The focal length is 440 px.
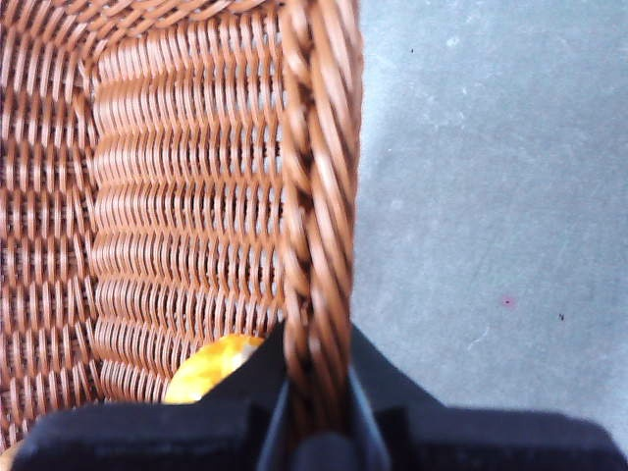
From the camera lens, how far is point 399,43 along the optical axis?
0.47m

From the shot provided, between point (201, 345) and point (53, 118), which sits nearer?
point (201, 345)

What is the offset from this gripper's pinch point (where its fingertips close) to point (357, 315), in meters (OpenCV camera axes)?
(0.031, 0.044, 0.246)

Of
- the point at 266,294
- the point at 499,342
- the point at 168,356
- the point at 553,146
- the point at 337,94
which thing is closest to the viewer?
the point at 337,94

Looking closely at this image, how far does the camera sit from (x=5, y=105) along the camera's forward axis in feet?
0.68

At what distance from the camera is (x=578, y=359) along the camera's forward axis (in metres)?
0.31

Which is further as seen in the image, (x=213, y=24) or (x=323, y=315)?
(x=213, y=24)

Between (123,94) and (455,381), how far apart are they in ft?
0.95

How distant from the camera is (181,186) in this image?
0.19 meters

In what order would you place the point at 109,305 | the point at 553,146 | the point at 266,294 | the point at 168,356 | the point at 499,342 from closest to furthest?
1. the point at 266,294
2. the point at 168,356
3. the point at 109,305
4. the point at 499,342
5. the point at 553,146

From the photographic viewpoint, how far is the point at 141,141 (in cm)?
20.7

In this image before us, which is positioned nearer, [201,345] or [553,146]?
[201,345]

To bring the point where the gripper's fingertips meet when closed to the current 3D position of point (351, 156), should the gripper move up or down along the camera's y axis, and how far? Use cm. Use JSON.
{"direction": "up", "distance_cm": 4.2}

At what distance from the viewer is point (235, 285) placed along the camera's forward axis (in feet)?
0.58

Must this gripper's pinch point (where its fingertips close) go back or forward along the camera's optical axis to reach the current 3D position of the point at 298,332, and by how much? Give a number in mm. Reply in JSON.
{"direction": "back", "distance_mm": 41}

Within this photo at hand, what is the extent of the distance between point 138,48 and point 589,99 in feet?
1.16

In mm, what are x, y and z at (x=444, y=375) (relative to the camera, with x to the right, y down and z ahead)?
(94, 107, 337)

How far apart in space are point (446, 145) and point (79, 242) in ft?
1.02

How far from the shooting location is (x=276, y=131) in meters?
0.17

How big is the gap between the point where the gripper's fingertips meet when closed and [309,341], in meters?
0.04

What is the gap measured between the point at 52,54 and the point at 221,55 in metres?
0.10

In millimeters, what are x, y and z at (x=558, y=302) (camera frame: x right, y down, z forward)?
(174, 51, 327)

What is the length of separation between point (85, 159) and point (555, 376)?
32.7 centimetres

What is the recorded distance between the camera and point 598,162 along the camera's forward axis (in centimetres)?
35.3

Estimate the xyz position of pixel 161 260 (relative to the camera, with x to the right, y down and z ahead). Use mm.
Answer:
(-72, 12, 200)

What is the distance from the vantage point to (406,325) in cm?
36.2

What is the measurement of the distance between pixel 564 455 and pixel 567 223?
335mm
